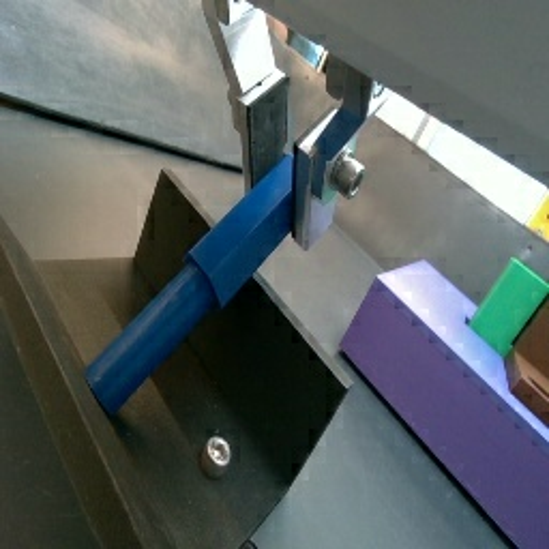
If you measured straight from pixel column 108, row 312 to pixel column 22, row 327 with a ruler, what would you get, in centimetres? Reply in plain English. A straight line from pixel column 108, row 312 to pixel column 22, row 327 would be 6.4 centimetres long.
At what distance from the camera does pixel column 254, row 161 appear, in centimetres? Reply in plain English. The z-distance from the camera to pixel column 254, row 161 is 14.3 centimetres.
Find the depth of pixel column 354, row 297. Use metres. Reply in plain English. The estimated depth of pixel column 354, row 297 from the camera is 0.364 metres.
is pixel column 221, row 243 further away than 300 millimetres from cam no
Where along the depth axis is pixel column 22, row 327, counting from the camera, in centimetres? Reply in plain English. Measured from the camera, pixel column 22, row 327 is 8.3 centimetres away.
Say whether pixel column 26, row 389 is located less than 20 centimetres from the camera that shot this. yes
